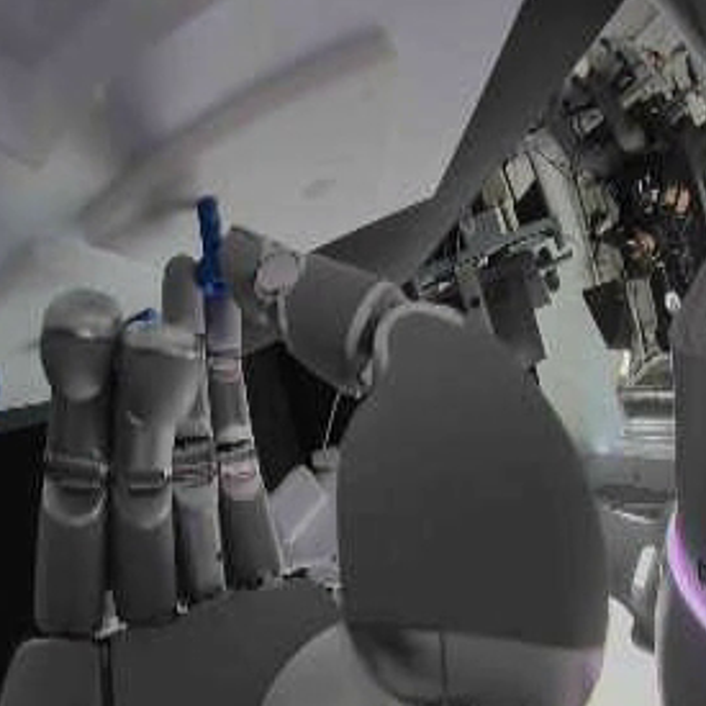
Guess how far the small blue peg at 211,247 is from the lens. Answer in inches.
That's 4.3 in.
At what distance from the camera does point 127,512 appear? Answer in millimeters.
It's roughly 67 mm from the lens.
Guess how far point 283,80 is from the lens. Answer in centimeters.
It's about 8.6 cm away.
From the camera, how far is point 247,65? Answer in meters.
0.076 m or so.
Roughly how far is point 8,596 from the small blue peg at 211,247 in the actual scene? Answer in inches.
Looks like 30.6 in.
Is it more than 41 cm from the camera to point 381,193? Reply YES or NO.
NO
